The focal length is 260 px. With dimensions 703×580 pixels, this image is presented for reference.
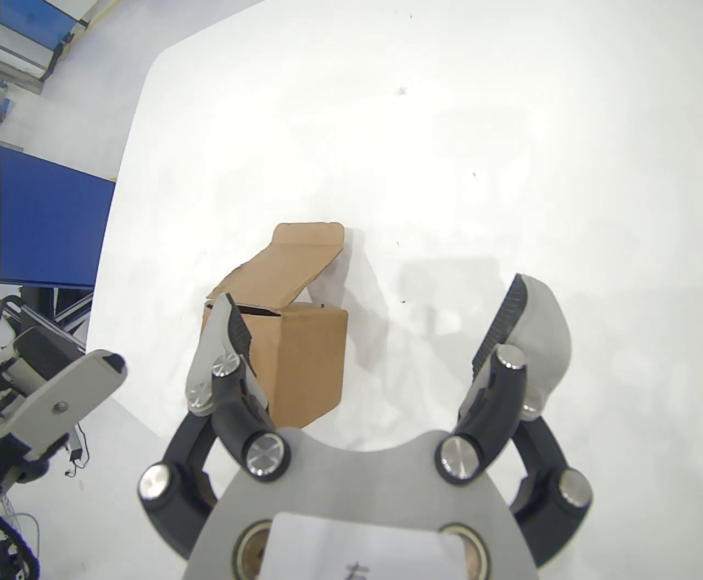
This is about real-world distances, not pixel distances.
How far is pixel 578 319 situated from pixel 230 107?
42.4 cm

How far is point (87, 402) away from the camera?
10.9 centimetres

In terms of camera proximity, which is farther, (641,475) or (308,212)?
(308,212)

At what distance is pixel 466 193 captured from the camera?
19.8 cm

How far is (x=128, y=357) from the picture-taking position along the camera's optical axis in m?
0.359

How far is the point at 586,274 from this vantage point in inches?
6.43

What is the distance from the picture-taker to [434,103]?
216 mm

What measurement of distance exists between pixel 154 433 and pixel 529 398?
43.0cm

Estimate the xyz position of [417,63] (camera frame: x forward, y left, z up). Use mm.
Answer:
(226, -48, 192)

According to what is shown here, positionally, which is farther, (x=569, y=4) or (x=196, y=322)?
(x=196, y=322)

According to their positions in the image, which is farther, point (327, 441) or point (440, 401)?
point (327, 441)

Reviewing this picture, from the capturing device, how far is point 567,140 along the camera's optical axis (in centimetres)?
17.5

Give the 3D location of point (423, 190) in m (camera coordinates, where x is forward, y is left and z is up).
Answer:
(0.212, -0.050, 0.073)

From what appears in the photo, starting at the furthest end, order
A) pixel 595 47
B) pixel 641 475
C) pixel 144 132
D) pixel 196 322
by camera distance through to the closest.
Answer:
1. pixel 144 132
2. pixel 196 322
3. pixel 595 47
4. pixel 641 475

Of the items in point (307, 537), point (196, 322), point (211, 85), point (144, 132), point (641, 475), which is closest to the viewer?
point (307, 537)

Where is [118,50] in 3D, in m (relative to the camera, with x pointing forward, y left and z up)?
(2.324, 2.484, 2.344)

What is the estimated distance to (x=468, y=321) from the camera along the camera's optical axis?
0.188 meters

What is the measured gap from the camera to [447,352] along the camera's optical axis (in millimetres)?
191

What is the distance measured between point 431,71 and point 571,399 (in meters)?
0.268

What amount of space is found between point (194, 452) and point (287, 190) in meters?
0.247

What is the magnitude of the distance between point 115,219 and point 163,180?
15.1 cm

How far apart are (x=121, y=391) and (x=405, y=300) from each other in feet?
1.452

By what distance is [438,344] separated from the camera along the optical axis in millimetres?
194
